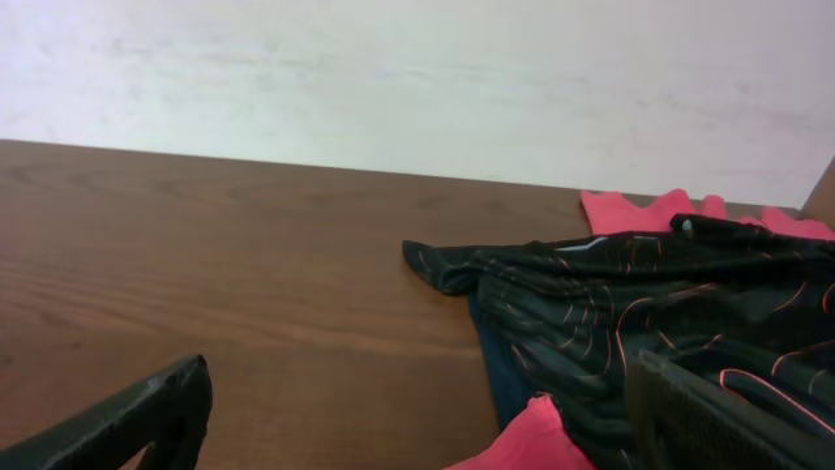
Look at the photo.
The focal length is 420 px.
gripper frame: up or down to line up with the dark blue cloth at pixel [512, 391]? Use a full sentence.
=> For pointing at the dark blue cloth at pixel [512, 391], the required vertical shift in gripper coordinates is down.
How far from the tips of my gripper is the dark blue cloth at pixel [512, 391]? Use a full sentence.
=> The Euclidean distance from the gripper fingertips to the dark blue cloth at pixel [512, 391] is 22.3 centimeters.
